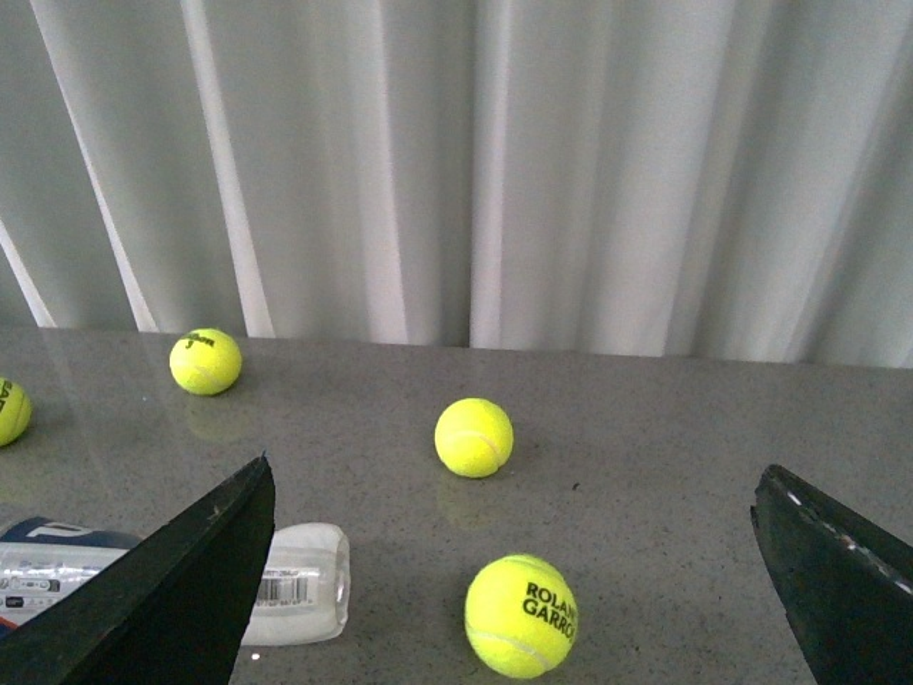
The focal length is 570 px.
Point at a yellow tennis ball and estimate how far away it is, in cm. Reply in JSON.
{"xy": [521, 607], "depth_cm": 31.9}
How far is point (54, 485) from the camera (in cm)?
48.8
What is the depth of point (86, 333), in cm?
72.3
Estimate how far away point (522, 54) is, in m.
0.513
